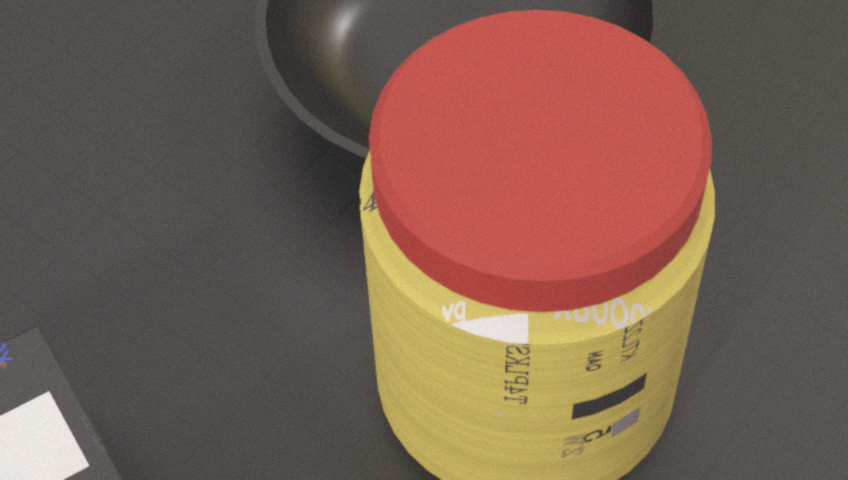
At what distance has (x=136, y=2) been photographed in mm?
461

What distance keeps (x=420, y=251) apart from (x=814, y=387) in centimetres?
13.3

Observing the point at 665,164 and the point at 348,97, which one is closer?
the point at 665,164

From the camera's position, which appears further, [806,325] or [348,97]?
[348,97]

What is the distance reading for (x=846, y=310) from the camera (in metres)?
0.397

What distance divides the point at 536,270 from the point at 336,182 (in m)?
0.142

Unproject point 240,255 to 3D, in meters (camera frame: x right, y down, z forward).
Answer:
(-0.048, 0.004, 0.411)

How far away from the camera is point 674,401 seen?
0.384 metres

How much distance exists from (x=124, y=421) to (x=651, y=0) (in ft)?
0.577

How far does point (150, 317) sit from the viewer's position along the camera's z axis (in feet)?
1.314

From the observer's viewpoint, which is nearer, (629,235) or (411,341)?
(629,235)

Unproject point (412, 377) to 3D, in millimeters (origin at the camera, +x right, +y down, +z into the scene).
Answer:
(-2, 29, 337)

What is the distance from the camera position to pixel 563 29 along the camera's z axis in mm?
321

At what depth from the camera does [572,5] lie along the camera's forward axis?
1.464ft

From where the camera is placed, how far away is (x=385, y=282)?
0.317m

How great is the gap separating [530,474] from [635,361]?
0.045m

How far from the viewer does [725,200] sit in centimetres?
41.7
